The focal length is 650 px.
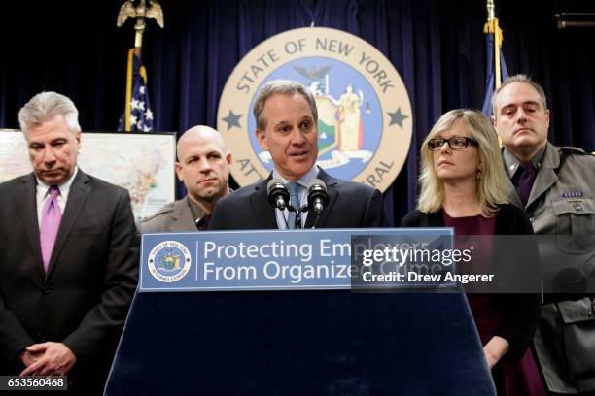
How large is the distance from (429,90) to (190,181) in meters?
2.27

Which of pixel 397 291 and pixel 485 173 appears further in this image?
pixel 485 173

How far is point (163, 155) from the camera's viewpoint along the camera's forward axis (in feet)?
12.8

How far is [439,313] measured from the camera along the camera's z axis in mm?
1235

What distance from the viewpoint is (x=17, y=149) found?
371 cm

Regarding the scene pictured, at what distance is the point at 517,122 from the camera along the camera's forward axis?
8.39 feet

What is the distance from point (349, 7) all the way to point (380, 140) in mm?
1021

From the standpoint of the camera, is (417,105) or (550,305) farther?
(417,105)

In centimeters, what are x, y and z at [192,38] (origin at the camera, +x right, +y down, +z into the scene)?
(-75, -114, 462)

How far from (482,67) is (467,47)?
0.18 m

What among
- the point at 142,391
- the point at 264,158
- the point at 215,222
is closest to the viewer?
the point at 142,391

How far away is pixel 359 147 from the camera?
436 cm

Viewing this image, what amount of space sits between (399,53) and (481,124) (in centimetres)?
259

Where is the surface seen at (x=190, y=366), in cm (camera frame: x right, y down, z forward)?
(-20, 31, 120)

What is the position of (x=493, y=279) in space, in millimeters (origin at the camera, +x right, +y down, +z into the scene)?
(593, 246, 1963)

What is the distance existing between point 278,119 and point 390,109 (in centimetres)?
242

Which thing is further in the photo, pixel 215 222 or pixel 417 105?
pixel 417 105

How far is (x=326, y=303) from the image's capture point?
1262 millimetres

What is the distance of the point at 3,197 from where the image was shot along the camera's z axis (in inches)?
94.4

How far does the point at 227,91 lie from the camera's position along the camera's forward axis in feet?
14.5

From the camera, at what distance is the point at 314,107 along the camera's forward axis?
212 centimetres

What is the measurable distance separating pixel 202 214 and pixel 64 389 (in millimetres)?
1027

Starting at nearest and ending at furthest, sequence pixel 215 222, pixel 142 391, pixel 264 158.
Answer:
pixel 142 391
pixel 215 222
pixel 264 158
